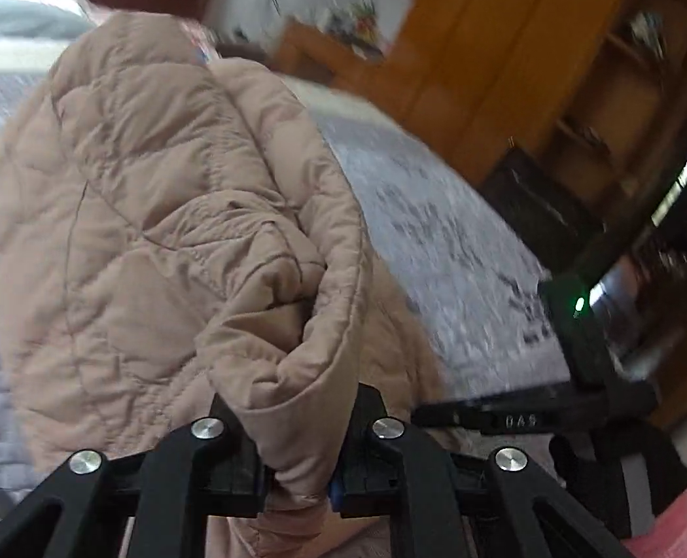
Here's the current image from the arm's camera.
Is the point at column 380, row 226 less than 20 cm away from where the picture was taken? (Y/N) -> N
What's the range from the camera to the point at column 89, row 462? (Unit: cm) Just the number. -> 6.0
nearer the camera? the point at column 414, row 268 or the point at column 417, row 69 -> point at column 414, row 268
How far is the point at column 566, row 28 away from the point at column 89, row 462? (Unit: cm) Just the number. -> 199.2
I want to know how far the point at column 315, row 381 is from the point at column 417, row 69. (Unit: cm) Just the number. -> 225.8
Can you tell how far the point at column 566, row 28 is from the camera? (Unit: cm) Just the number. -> 132.0
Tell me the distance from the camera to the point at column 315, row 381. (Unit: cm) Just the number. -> 7.8
